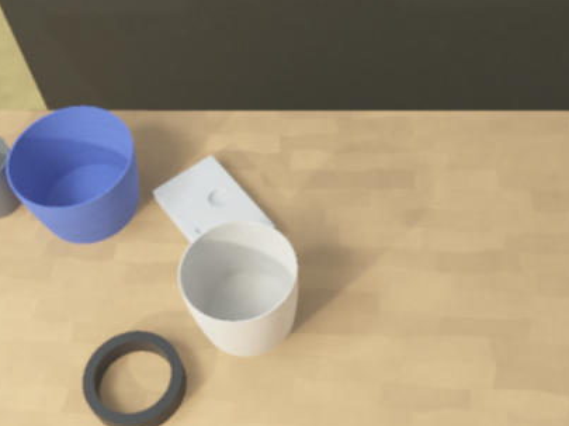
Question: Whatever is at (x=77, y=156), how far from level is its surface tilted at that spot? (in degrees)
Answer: 79

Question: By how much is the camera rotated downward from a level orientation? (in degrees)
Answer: 55

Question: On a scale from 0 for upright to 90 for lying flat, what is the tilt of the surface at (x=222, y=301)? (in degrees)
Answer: 90

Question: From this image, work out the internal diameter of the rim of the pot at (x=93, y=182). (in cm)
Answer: 13.3

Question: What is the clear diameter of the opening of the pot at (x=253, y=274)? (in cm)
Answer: 10.9

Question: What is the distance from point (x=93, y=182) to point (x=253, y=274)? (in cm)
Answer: 23.2

